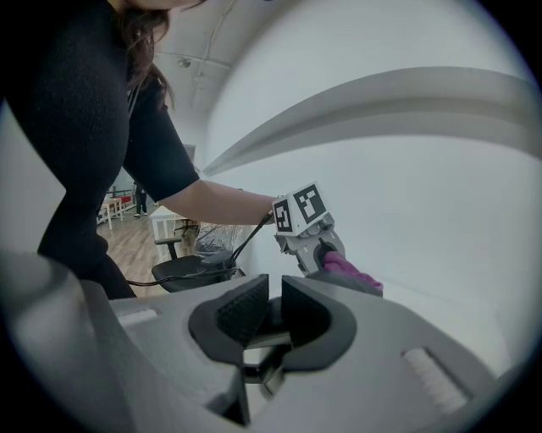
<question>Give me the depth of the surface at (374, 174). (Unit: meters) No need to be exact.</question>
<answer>0.38</answer>
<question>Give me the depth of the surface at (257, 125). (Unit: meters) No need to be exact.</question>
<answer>0.67</answer>
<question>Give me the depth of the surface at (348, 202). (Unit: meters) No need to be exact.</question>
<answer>0.47</answer>
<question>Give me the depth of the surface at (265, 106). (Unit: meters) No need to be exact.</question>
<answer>0.60</answer>
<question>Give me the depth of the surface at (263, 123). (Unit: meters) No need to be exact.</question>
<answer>0.62</answer>
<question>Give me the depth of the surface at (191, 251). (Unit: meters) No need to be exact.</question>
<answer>1.89</answer>
